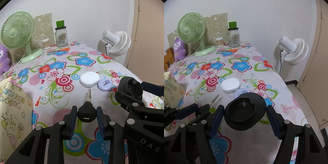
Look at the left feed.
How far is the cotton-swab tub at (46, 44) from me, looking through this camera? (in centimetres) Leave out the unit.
45.9
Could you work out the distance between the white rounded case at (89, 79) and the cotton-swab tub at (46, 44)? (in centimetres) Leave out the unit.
45.6
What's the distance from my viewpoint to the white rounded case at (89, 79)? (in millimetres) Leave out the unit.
205
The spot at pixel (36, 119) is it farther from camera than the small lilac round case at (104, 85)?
No.
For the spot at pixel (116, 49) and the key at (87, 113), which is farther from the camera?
spot at pixel (116, 49)
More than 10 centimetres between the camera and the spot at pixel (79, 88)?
Yes.
